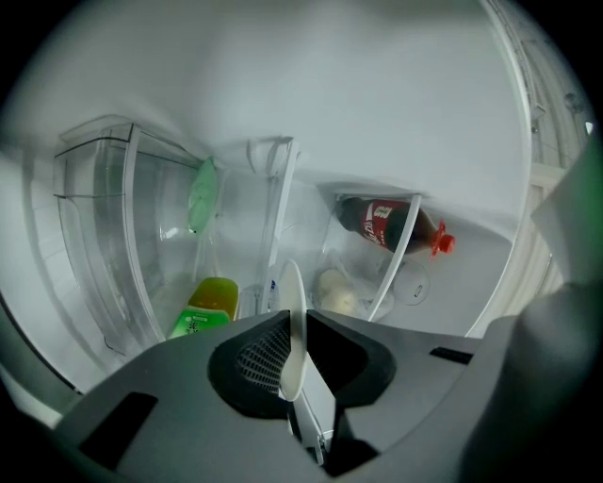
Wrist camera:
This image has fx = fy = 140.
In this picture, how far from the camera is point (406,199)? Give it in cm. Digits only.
20

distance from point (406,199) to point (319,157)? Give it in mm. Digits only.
166

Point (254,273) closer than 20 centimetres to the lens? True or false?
false

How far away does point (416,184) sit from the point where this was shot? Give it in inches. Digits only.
6

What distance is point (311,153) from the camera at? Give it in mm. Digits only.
157

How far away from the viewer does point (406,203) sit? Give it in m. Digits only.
0.21

